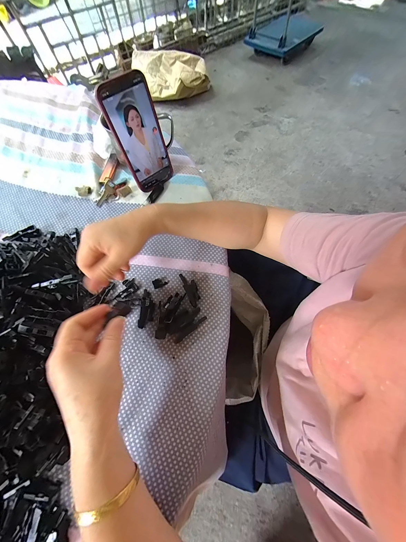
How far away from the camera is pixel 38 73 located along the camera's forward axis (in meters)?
1.610

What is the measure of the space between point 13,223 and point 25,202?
0.165 ft

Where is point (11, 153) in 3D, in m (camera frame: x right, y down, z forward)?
(-0.415, -0.254, 0.442)

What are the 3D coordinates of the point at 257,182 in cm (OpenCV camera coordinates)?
(39.8, -64.2, 148.6)

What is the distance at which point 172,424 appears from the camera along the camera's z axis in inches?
9.94

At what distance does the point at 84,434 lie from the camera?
0.165 metres

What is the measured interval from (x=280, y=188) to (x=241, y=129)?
73.2 cm

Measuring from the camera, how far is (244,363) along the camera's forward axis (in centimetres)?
57.9

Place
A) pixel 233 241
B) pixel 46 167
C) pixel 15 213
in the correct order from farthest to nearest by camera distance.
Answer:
pixel 46 167
pixel 15 213
pixel 233 241

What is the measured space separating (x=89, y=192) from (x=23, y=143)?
0.788 ft

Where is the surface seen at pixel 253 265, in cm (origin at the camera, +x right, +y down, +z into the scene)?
(12.8, -1.4, 51.9)

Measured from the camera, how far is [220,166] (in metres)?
1.566

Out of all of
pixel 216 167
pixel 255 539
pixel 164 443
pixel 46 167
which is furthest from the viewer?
pixel 216 167

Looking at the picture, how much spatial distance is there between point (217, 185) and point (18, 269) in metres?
1.405

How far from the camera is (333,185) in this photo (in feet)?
4.932

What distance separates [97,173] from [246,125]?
6.094 ft

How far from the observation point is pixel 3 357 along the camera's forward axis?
244mm

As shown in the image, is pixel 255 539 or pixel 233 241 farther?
pixel 255 539

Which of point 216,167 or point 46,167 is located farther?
point 216,167

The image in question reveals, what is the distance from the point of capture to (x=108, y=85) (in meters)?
0.267

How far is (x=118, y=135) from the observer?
31.2 centimetres

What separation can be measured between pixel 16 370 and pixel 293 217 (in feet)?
1.369

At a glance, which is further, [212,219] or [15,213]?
[15,213]
